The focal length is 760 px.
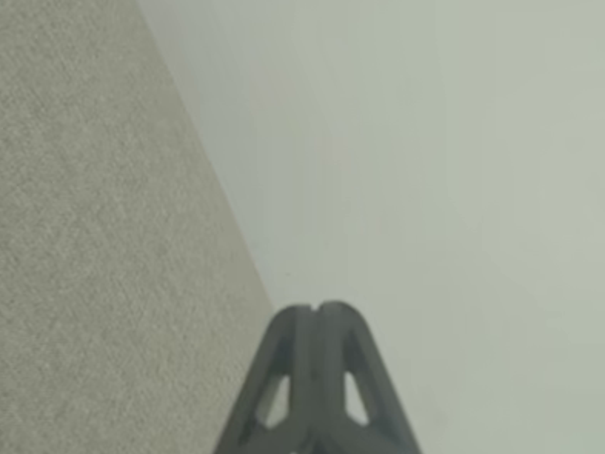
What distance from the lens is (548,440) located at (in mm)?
795

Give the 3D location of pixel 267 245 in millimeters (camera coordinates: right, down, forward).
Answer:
(-33, 16, 699)

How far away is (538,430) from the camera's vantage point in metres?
0.789

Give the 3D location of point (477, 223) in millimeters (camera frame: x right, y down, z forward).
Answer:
(155, -4, 667)

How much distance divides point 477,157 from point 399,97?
3.36 inches

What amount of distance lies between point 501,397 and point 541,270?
161 mm

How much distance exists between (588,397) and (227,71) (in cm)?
48.6

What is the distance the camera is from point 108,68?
0.340m

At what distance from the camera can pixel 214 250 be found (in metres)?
0.401

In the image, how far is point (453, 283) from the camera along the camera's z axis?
27.65 inches

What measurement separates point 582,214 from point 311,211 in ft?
0.781

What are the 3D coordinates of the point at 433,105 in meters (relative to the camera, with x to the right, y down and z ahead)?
(0.106, -0.099, 0.616)

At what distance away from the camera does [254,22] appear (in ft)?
1.956

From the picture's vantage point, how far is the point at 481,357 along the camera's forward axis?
745mm

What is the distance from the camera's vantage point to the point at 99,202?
29.9cm

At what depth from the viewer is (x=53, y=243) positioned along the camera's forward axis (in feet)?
0.865

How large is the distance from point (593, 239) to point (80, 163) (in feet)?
1.660
